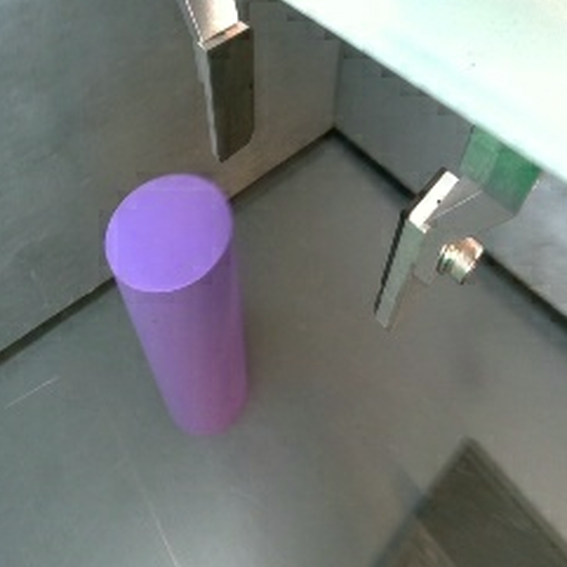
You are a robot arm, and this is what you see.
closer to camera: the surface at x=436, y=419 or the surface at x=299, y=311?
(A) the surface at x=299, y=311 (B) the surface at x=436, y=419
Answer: (B)
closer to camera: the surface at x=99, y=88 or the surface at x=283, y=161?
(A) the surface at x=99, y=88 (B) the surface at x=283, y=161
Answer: (A)
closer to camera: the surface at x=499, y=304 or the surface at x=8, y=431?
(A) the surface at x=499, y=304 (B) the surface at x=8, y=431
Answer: (B)
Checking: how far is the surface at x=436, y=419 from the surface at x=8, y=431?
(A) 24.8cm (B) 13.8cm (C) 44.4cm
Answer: (A)
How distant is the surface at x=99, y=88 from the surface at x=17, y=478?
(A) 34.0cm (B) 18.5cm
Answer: (B)
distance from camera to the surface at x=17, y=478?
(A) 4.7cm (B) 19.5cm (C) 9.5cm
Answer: (B)
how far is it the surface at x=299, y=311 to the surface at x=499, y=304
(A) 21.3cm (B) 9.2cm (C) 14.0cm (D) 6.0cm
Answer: (C)
